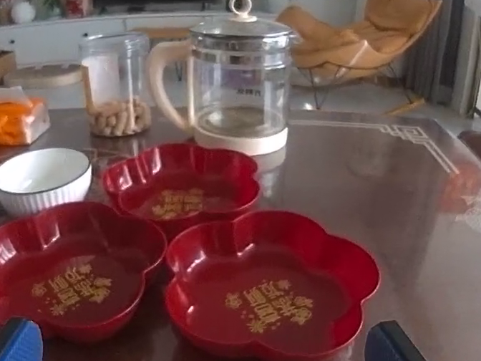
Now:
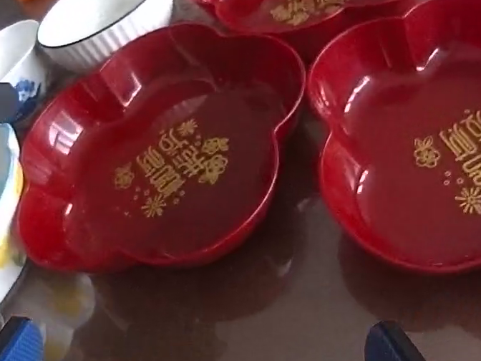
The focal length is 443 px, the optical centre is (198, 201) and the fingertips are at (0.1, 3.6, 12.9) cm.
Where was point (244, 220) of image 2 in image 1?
[119, 314]
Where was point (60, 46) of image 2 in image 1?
[10, 192]
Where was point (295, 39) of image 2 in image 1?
[165, 226]
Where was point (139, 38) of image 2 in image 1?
[64, 204]
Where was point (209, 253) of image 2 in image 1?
[95, 332]
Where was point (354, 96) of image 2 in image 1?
[194, 264]
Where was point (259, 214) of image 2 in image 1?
[129, 314]
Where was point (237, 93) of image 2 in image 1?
[121, 253]
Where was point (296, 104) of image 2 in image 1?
[158, 261]
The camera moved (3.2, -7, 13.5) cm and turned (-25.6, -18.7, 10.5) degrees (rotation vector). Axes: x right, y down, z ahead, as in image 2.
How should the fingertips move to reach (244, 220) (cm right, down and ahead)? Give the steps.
In image 1: (119, 314)
Lens distortion: small
Corrected for the turn = (119, 314) rotated by (25.6, 18.7, -10.5) degrees = (270, 111)
Parallax in y = 111 - 220 = -109 px
Pixels from centre = 111 - 201 = -90 px
Depth = (focal length * move down - pixels from centre * move ahead) / parallax = (443 * (-7) - (-90) * 13.5) / (-109) = (-3101 - (-1215)) / (-109) = -1886 / (-109) = 17.3 cm
Right of the camera = (x - centre x) * depth / focal length = (244 - 198) * 17.3 / 443 = 1.8 cm
Down from the camera = (y - centre y) * depth / focal length = (220 - 201) * 17.3 / 443 = 0.7 cm
Offset = (right, down, depth) - fingertips = (1.8, 0.7, 17.3) - (0.1, 3.6, 12.9) = (1.7, -2.9, 4.4) cm
Would closing now pinch that exact spot? no
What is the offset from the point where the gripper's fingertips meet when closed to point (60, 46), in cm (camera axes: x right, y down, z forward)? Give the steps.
In image 1: (10, 192)
Lens distortion: significant, but it mostly cancels in the depth
Corrected for the turn = (10, 192) rotated by (25.6, 18.7, -10.5) degrees = (139, 11)
Parallax in x = 139 - 60 = 79 px
Pixels from centre = 139 - 198 = -59 px
Depth = (focal length * move right - pixels from centre * move ahead) / parallax = (443 * 3.2 - (-59) * 13.5) / 79 = (1417.6 - (-796.5)) / 79 = 2214.1 / 79 = 28.0 cm
Right of the camera ~ -9.5 cm
Down from the camera ~ -10.6 cm
Offset = (right, down, depth) - fingertips = (-9.5, -10.6, 28.0) - (0.1, 3.6, 12.9) = (-9.6, -14.2, 15.1) cm
Would closing now pinch that exact spot? no
